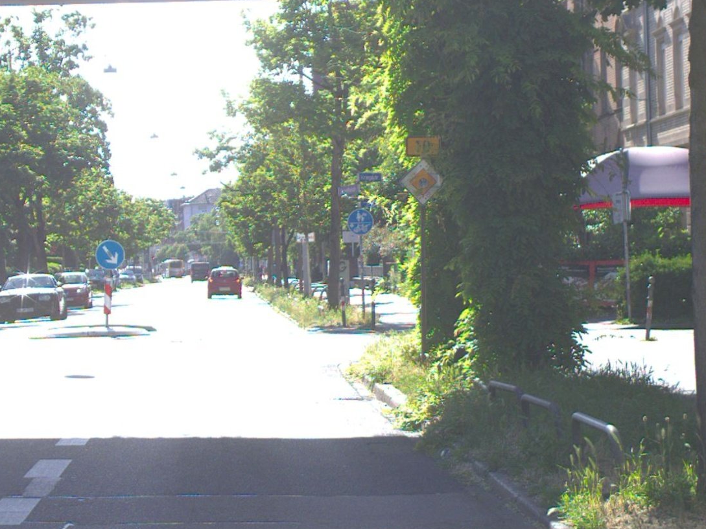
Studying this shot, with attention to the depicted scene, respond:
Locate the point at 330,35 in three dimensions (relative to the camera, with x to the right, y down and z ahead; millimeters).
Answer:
(-524, -5387, 52517)

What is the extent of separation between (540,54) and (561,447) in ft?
23.3

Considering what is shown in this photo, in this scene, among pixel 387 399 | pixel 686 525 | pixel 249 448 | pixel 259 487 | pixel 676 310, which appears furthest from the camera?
pixel 676 310

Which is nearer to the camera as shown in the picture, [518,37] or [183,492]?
[183,492]

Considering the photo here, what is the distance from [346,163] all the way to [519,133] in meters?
43.9

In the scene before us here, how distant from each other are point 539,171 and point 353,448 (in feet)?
13.2

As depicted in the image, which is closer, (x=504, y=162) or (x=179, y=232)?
(x=504, y=162)

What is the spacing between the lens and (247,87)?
173 ft

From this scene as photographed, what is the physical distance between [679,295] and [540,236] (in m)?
22.3

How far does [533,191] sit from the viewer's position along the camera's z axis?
70.5 feet

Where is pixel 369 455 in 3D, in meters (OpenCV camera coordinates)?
(0.14, 1.54, 17.98)

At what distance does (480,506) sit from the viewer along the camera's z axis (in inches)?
551

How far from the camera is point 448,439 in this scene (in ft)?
59.3

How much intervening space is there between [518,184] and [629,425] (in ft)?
19.2

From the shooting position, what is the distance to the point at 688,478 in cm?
1304

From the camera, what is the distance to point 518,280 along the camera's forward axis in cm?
2153

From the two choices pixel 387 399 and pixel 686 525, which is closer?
pixel 686 525

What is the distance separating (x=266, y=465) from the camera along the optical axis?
16706 millimetres

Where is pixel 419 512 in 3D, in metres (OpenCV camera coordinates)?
(0.41, 1.52, 13.66)

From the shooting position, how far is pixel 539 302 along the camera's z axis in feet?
70.2

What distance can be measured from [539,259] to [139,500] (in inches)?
310

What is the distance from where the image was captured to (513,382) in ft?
65.4

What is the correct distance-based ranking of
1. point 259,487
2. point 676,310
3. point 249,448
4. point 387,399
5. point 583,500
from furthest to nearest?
point 676,310
point 387,399
point 249,448
point 259,487
point 583,500
